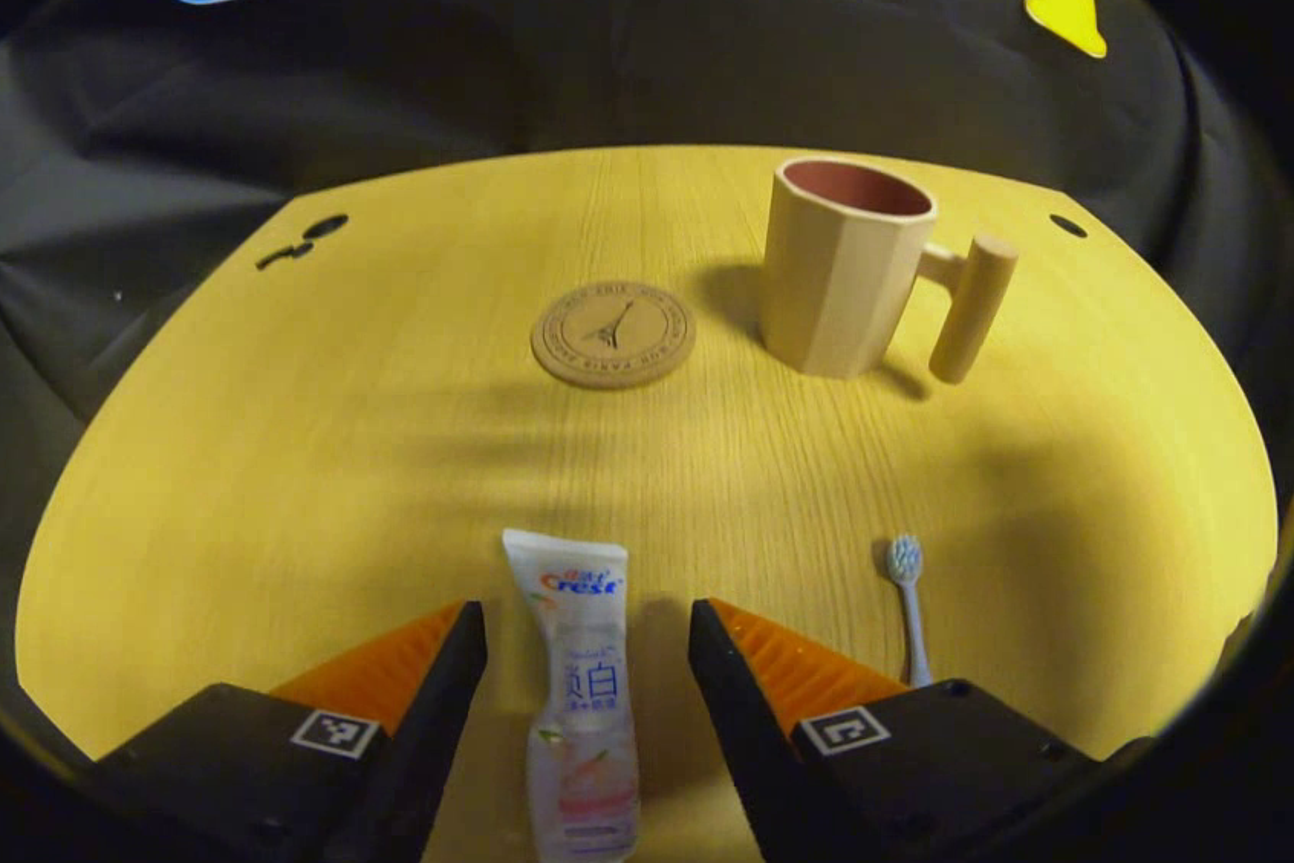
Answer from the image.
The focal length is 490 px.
Scanning the image from left to right, is the white toothpaste tube at <591, 579> passed before the beige handled cup at <849, 254>?
A: yes B: no
Answer:
A
If a laser dot intended for the beige handled cup at <849, 254> fell on the white toothpaste tube at <591, 579>, would the dot be off to the left or right of where it should be?
A: right B: left
Answer:
B
Suppose the picture is drawn on a screen starting at its bottom row. Which shows up first, the white toothpaste tube at <591, 579> or the beige handled cup at <849, 254>?
A: the beige handled cup B: the white toothpaste tube
Answer:
B
